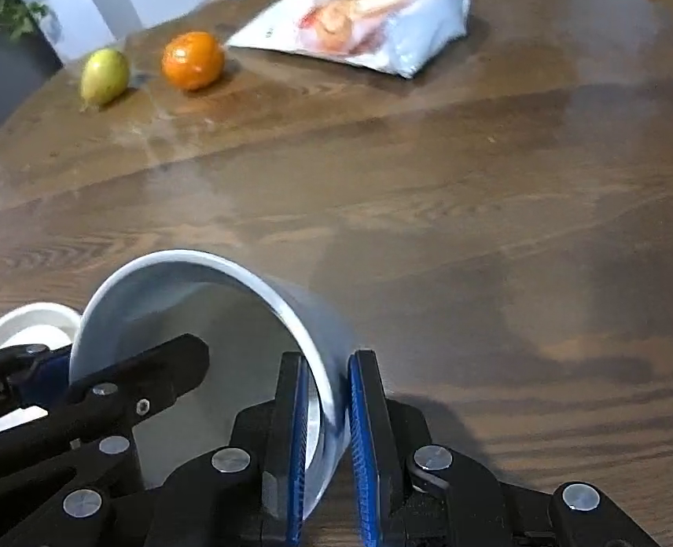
<question>Is the surface at (x=277, y=453) or is the surface at (x=313, y=148) the farther one from the camera?</question>
<answer>The surface at (x=313, y=148).</answer>
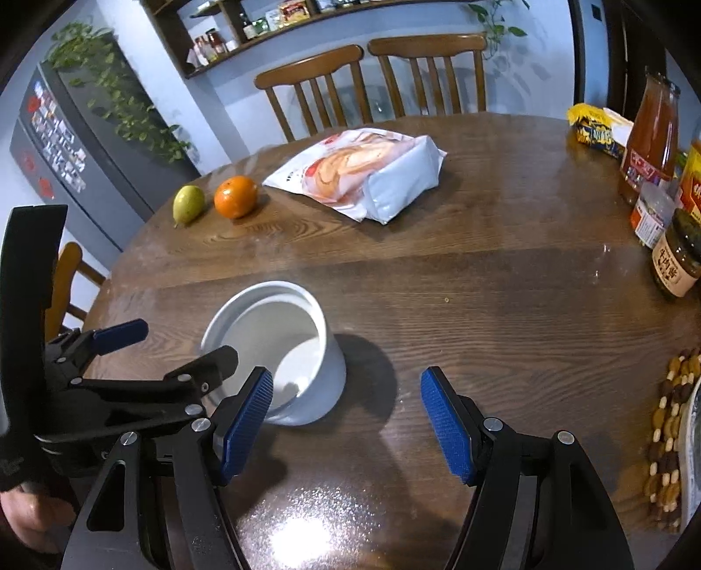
<question>Is the surface at (x=369, y=527) or is the surface at (x=184, y=179) the farther one from the camera?</question>
<answer>The surface at (x=184, y=179).</answer>
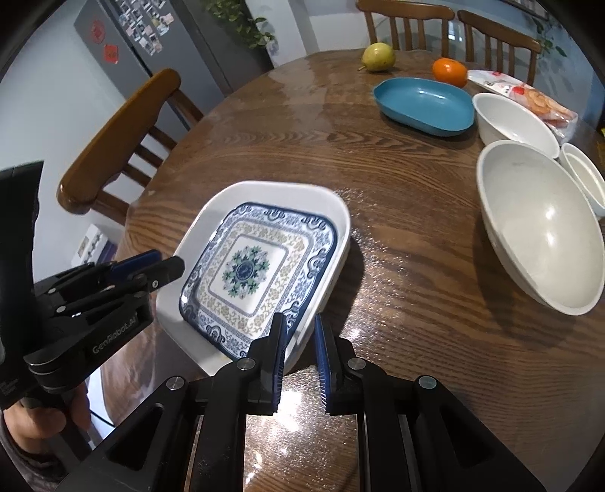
<question>Is the surface at (x=410, y=87) or is the surface at (x=333, y=387) the farther one from the camera?</question>
<answer>The surface at (x=410, y=87).</answer>
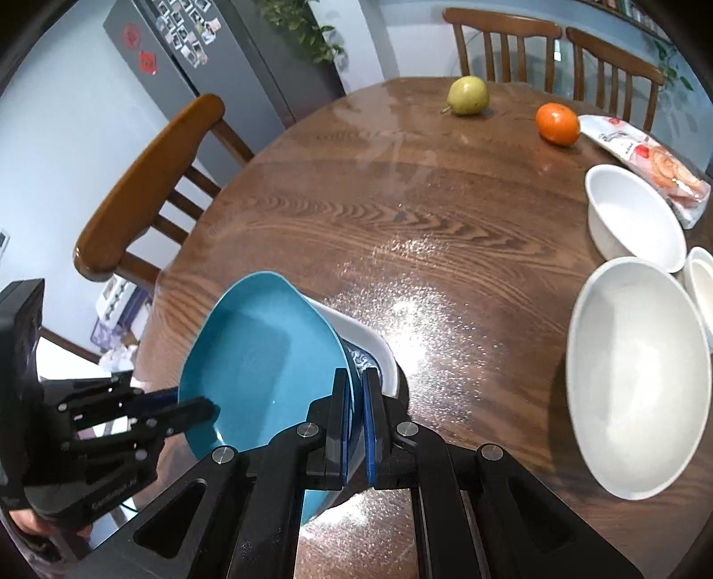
<question>Is the surface at (x=429, y=186) or is the surface at (x=266, y=275) the farther one from the camera?</question>
<answer>The surface at (x=429, y=186).</answer>
